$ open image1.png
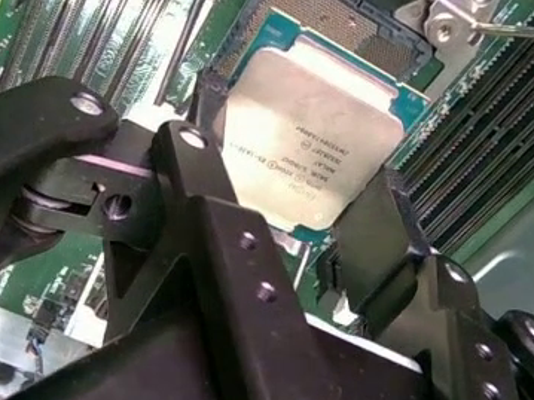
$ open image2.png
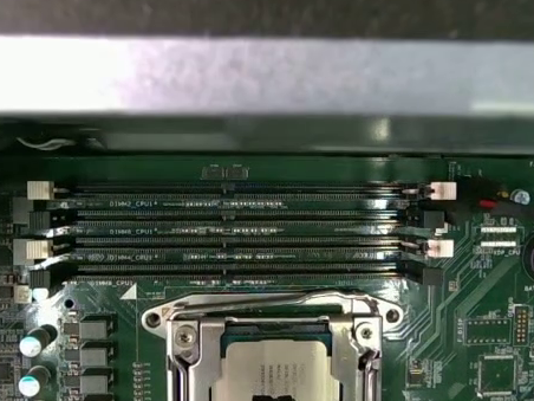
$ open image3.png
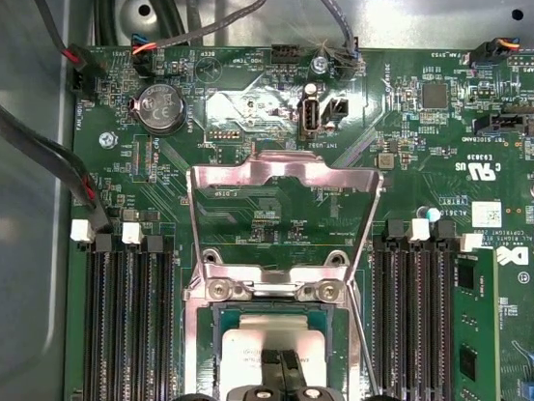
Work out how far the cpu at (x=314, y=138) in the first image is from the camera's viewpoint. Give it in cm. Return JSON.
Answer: {"answer_cm": 14.6}
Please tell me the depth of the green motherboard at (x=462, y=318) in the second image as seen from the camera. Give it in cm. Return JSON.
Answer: {"answer_cm": 19.0}
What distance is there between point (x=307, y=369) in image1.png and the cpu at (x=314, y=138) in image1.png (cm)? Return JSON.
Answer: {"answer_cm": 8.4}
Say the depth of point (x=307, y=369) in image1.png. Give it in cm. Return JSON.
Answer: {"answer_cm": 7.1}
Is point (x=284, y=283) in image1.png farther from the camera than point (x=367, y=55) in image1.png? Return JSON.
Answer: {"answer": false}
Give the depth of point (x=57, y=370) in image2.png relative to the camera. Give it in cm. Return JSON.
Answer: {"answer_cm": 17.4}
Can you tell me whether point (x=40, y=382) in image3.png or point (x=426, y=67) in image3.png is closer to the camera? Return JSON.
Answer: {"answer": "point (x=40, y=382) in image3.png"}
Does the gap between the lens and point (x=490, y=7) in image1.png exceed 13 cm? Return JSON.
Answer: {"answer": true}
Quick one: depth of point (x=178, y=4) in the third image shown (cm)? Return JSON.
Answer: {"answer_cm": 19.1}
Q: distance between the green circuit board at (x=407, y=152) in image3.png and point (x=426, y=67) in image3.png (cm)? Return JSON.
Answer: {"answer_cm": 4.0}
